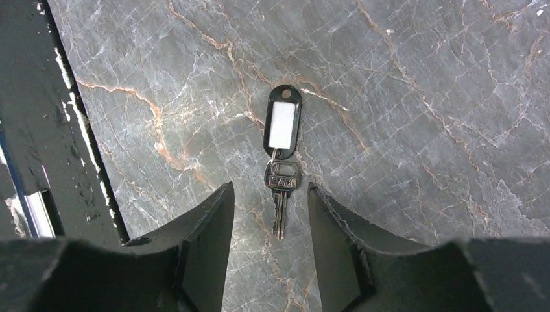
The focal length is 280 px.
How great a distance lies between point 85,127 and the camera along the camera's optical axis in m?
0.196

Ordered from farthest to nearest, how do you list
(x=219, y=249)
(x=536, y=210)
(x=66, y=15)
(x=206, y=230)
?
(x=66, y=15), (x=536, y=210), (x=219, y=249), (x=206, y=230)

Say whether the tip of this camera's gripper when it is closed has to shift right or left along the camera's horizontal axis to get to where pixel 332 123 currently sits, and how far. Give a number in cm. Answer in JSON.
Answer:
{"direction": "right", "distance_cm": 4.0}

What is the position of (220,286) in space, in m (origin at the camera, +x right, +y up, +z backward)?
(-0.021, -0.052, -0.111)

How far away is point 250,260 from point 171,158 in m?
0.087

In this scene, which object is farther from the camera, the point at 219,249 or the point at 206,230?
the point at 219,249

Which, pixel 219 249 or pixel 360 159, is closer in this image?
pixel 219 249

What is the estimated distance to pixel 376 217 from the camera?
18.1 centimetres

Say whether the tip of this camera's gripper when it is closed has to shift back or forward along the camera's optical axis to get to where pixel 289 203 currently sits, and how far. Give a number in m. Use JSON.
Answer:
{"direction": "forward", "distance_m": 0.036}

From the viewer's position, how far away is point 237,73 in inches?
7.33

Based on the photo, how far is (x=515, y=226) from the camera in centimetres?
17.5

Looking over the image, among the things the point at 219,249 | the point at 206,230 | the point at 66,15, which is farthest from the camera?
the point at 66,15

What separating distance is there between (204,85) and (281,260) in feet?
0.419

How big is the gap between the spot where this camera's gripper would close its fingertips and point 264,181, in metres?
0.037

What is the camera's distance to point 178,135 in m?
0.191

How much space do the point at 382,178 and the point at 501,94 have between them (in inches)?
3.51

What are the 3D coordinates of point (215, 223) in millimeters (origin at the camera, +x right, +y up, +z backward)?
(-21, -24, -100)

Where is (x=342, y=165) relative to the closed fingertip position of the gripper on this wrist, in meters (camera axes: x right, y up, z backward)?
(0.046, 0.011, -0.033)

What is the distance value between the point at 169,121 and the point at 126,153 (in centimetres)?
3.8

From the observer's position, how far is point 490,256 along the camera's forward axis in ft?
0.106

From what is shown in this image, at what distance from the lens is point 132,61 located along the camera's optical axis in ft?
0.629

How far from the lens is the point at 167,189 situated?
192 millimetres

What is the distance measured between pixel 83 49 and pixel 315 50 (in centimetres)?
16.1

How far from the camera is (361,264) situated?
0.062 meters

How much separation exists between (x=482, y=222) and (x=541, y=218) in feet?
0.115

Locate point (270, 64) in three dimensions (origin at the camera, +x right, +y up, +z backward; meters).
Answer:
(-0.002, 0.061, -0.184)
